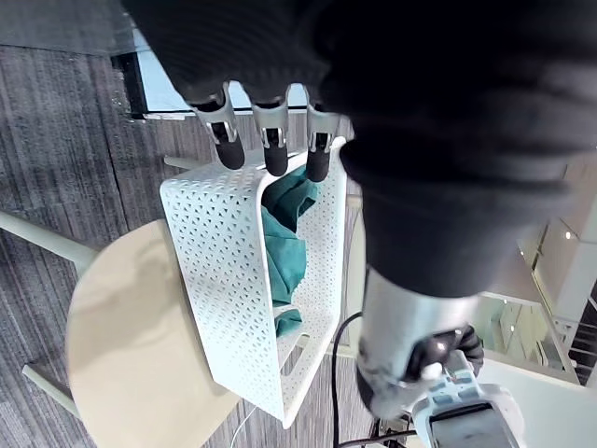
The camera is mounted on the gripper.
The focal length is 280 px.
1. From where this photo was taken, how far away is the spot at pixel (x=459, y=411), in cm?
23.8 cm
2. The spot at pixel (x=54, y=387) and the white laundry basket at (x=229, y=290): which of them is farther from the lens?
the spot at pixel (x=54, y=387)
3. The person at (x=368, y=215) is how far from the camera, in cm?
can't see any person
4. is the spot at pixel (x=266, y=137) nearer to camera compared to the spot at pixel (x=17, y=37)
yes
